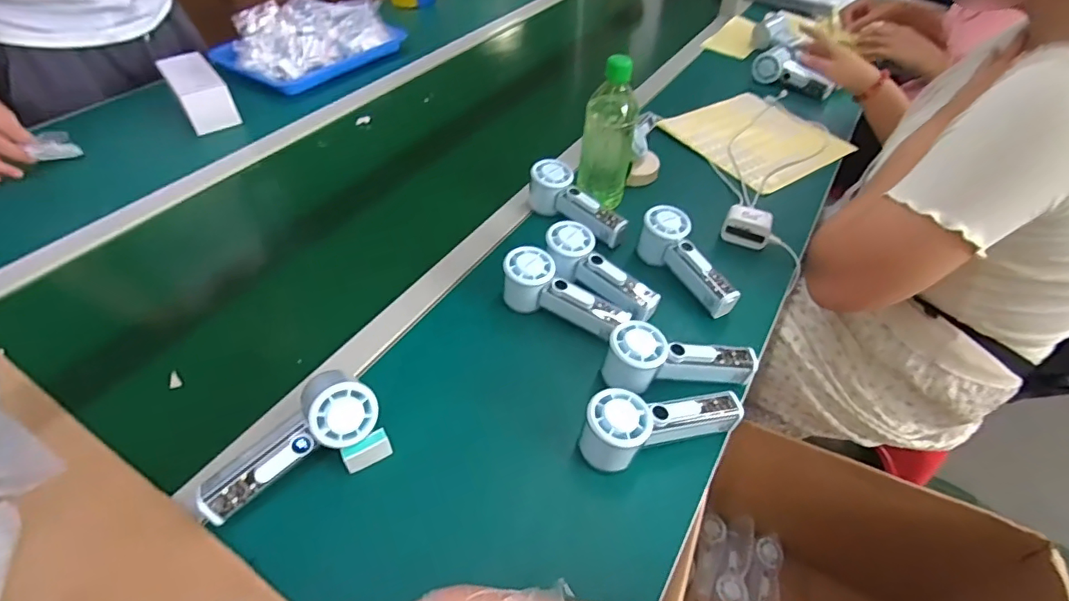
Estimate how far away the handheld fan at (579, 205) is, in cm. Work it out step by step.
Edge pixels: (529, 178), (627, 224)
Physical size ≈ 15.1 cm
Apparent size = sqrt((627 - 529)^2 + (224 - 178)^2) = 108 px
Focal length ≈ 520 px
Distance = focal length * physical size / apparent size = 520 * 15.1 / 108 = 72.7 cm
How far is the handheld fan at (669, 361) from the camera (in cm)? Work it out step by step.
Edge pixels: (608, 347), (749, 382)
Physical size ≈ 15.2 cm
Apparent size = sqrt((749 - 608)^2 + (382 - 347)^2) = 145 px
Distance = focal length * physical size / apparent size = 520 * 15.2 / 145 = 54.5 cm
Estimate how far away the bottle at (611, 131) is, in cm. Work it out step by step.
Edge pixels: (624, 54), (604, 207)
Physical size ≈ 20.4 cm
Apparent size = sqrt((624 - 604)^2 + (207 - 54)^2) = 154 px
Distance = focal length * physical size / apparent size = 520 * 20.4 / 154 = 68.9 cm
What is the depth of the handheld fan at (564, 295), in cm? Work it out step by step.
Edge pixels: (503, 260), (609, 338)
Physical size ≈ 15.3 cm
Apparent size = sqrt((609 - 503)^2 + (338 - 260)^2) = 132 px
Distance = focal length * physical size / apparent size = 520 * 15.3 / 132 = 60.3 cm
